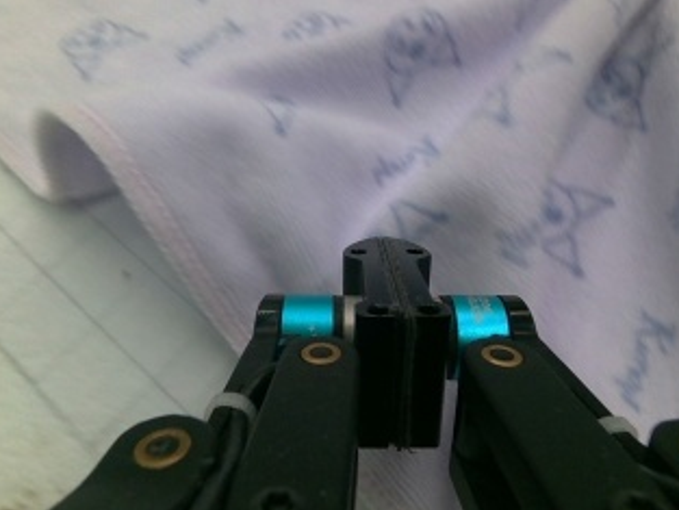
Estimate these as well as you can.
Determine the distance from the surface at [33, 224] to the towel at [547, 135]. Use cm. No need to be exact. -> Roughly 15 centimeters.
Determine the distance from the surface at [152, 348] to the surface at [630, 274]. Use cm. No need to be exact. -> Roughly 12 centimeters.
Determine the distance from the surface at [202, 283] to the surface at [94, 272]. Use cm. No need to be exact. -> Roughly 5 centimeters.
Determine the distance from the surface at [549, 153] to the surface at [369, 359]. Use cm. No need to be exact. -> Roughly 9 centimeters.
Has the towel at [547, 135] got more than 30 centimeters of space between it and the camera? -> No.
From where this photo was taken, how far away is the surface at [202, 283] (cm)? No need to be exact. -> Roughly 10 centimeters.
